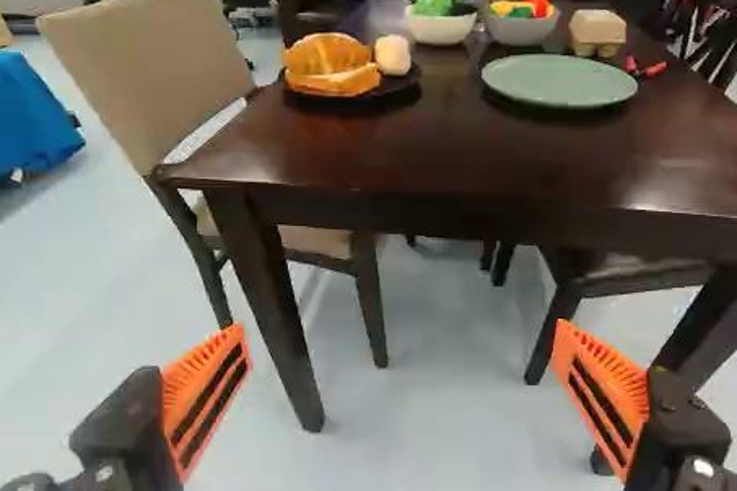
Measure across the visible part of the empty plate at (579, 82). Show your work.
True size ≈ 25.5 cm
Opposite edges: (484, 82), (636, 82)
Apparent size = 636 - 484 = 152 px
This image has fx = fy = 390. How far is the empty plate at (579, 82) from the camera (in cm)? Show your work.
Distance = focal length × true size / apparent size = 390 × 25.5 / 152 = 65.4 cm
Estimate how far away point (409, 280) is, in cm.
126.9
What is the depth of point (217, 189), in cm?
45.5
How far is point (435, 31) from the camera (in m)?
0.837
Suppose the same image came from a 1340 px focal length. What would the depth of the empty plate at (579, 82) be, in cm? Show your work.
Distance = focal length × true size / apparent size = 1340 × 25.5 / 152 = 224.8 cm
